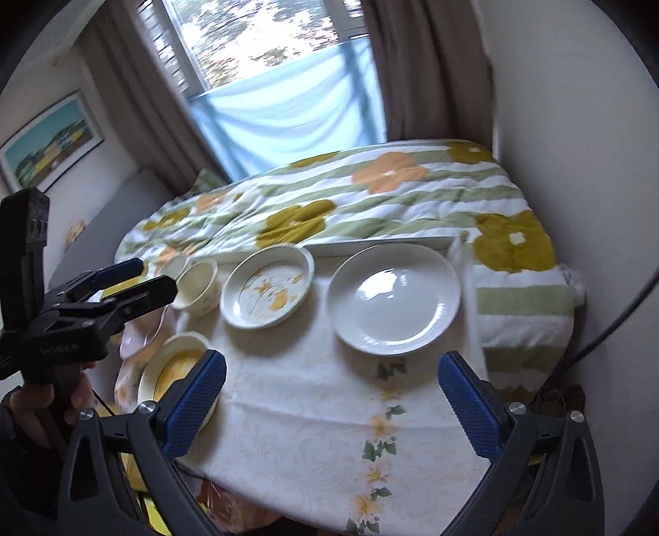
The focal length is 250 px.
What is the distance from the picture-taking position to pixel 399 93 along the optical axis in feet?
3.134

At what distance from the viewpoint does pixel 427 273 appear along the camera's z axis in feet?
1.155

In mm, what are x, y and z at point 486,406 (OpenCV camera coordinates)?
(53, 42, 66)

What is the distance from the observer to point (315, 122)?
4.263 ft

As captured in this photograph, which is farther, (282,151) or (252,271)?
(282,151)

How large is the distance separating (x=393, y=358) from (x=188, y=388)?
262 millimetres

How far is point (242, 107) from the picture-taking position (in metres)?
1.240

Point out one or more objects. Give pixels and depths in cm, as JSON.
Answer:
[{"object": "small cream bowl", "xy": [173, 264], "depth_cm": 55.1}, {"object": "pink dish", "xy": [142, 330], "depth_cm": 45.7}, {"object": "plain white plate", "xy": [396, 299], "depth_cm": 35.0}, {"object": "big yellow cartoon plate", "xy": [177, 361], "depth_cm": 37.1}, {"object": "flowered green-and-orange blanket", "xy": [371, 198], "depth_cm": 84.4}]

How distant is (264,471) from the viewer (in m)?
0.239

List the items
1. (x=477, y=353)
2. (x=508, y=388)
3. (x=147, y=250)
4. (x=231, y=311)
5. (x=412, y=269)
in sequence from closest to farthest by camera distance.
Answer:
(x=477, y=353)
(x=412, y=269)
(x=231, y=311)
(x=508, y=388)
(x=147, y=250)

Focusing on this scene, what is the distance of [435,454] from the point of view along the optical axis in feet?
0.678

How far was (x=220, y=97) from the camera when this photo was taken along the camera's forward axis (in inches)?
46.74

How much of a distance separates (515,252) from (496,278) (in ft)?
0.371

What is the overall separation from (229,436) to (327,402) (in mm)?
150

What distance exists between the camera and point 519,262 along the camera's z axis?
0.506 meters

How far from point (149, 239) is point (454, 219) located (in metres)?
1.397

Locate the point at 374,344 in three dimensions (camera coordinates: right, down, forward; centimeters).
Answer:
(5.7, 8.2, 31.5)

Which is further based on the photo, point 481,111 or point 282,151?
point 282,151
